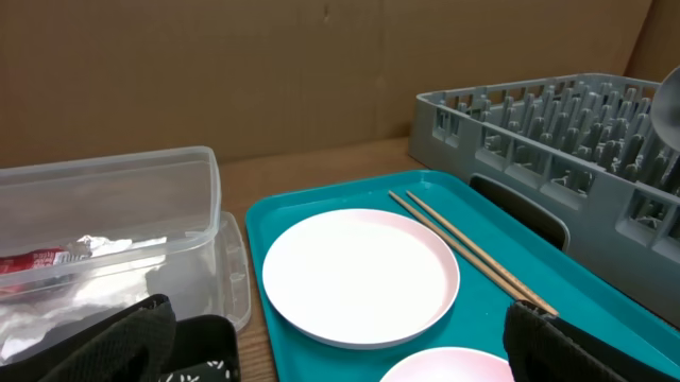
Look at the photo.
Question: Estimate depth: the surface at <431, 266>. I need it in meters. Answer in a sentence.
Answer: The distance from the camera to the surface at <431, 266> is 0.349 m.

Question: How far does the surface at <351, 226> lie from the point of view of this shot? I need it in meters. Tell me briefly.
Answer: The depth of the surface at <351, 226> is 0.407 m.

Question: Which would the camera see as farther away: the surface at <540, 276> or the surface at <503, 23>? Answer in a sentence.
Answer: From the camera's viewpoint, the farther of the surface at <540, 276> and the surface at <503, 23> is the surface at <503, 23>.

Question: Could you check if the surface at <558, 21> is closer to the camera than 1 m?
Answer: Yes.

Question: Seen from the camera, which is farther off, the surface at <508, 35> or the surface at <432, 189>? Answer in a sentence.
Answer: In this photo, of the surface at <508, 35> and the surface at <432, 189>, the more distant one is the surface at <508, 35>.

